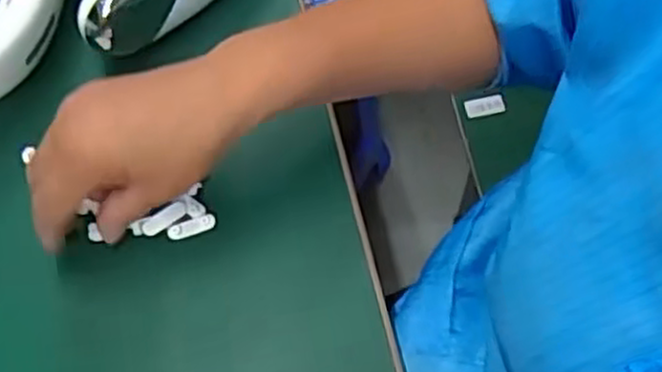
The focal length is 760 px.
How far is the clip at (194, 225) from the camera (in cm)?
45.6
